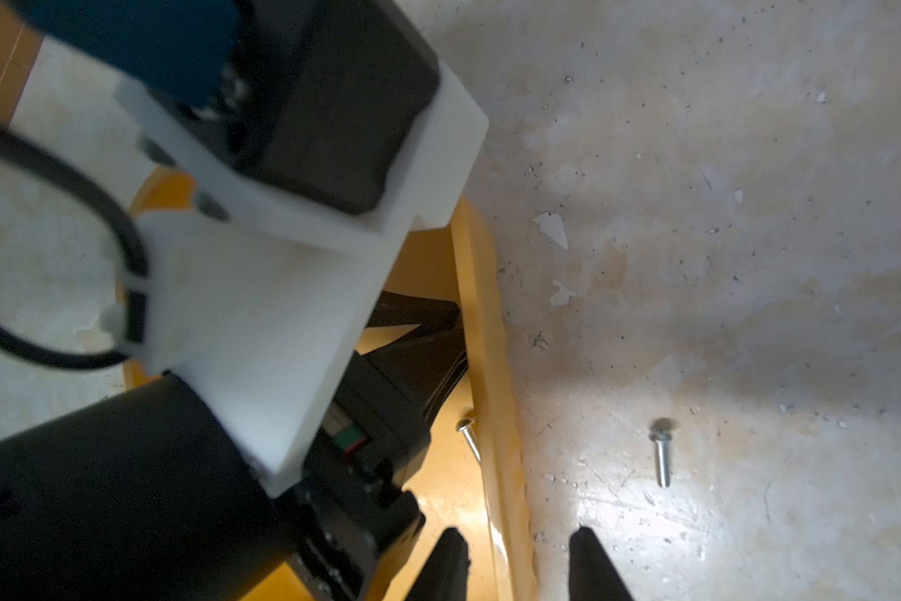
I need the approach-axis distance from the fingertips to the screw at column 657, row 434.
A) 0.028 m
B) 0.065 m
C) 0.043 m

B) 0.065 m

